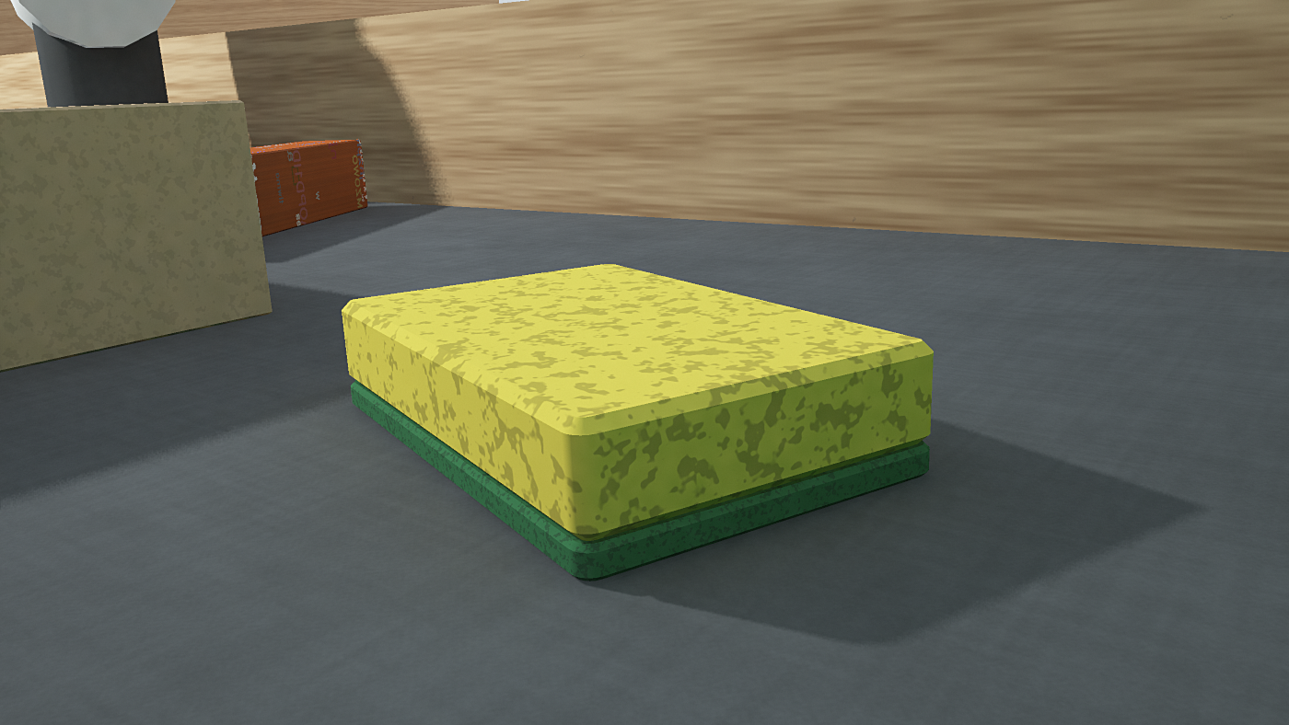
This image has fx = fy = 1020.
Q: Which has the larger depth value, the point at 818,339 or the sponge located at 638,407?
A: The farther one is the point at 818,339.
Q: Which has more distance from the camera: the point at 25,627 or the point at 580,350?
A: It's the point at 580,350.
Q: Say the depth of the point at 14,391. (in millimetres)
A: Around 263 millimeters.
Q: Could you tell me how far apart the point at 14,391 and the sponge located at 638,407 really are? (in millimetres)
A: Just about 197 millimeters.
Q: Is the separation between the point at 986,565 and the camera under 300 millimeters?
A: yes
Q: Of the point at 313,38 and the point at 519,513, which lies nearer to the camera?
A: The point at 519,513 is in front.
